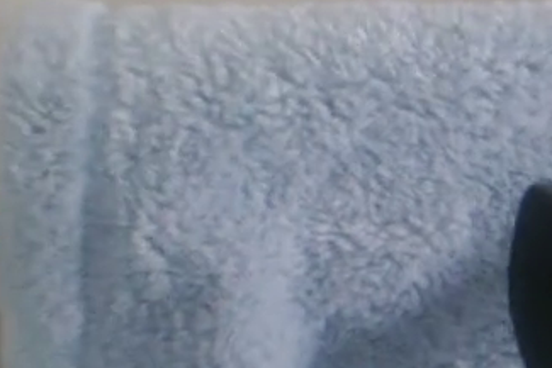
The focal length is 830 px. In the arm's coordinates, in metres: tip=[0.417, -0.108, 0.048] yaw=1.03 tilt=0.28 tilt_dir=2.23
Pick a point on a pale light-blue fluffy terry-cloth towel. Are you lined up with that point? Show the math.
Pale light-blue fluffy terry-cloth towel: pixel (253, 204)
Spot straight below the gripper: (240, 212)
Error right in the image ≈ 0.003 m
Error up in the image ≈ 0.001 m
Image right, in the arm's axes = (cos(yaw), sin(yaw)) = (cos(1.03), sin(1.03)) = (0.515, 0.857)
Image up, in the arm's axes = (-sin(yaw), cos(yaw)) = (-0.857, 0.515)
Move = error right · image right + error up · image up = 0.003 · (0.515, 0.857) + 0.001 · (-0.857, 0.515) = (0.001, 0.003) m
New position = tip + move = (0.417, -0.108) + (0.001, 0.003) = (0.418, -0.105) m
Length of the move = √(0.001² + 0.003²) = 0.003 m
Lined up (within 0.02 m)? 0.003 < 0.02, so yes
